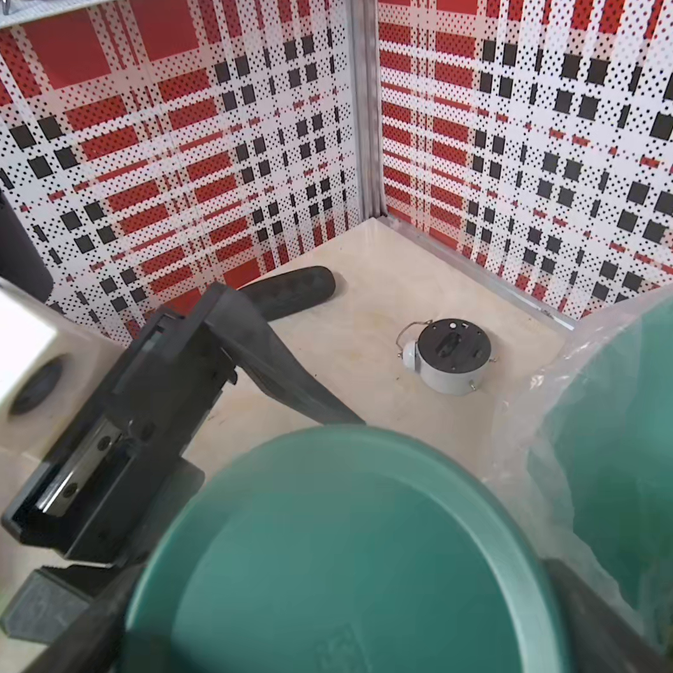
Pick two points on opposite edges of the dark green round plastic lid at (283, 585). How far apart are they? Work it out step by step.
True size ~ 7.8 cm
Edge pixels: (139, 585), (550, 585)
Size in pixels = 550 - 139 = 411 px
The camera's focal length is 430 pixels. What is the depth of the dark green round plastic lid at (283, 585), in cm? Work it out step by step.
Depth = focal length * true size / size in pixels = 430 * 7.8 / 411 = 8.2 cm
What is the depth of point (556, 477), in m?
0.17
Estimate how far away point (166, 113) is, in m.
0.58
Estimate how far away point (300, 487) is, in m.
0.09
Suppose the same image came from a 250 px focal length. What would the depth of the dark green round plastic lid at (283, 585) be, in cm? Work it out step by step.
Depth = focal length * true size / size in pixels = 250 * 7.8 / 411 = 4.7 cm
